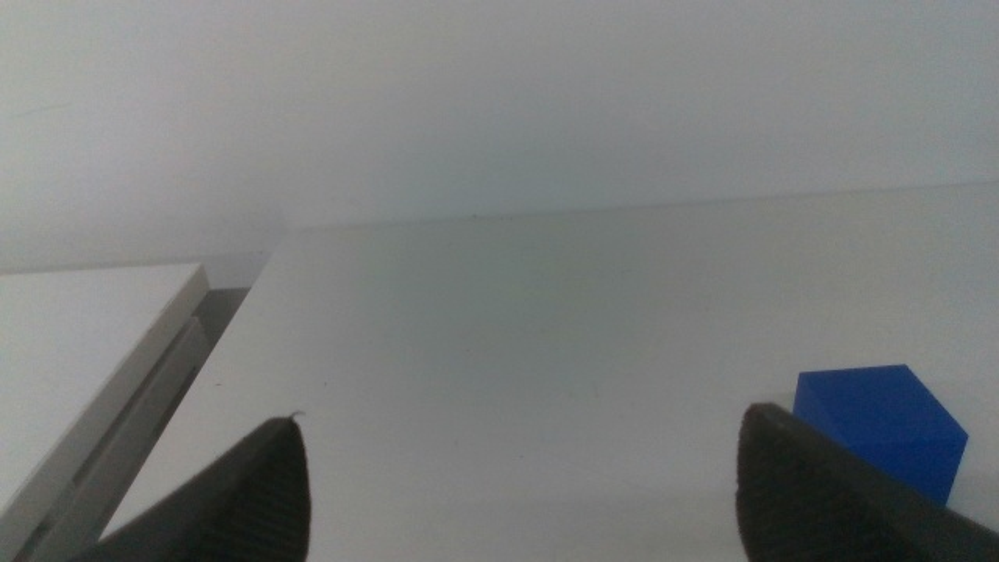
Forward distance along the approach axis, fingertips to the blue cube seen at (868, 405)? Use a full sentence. To be level with the blue cube seen at (868, 405), the gripper must still advance 15.7 cm.
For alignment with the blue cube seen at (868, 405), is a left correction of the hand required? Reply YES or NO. NO
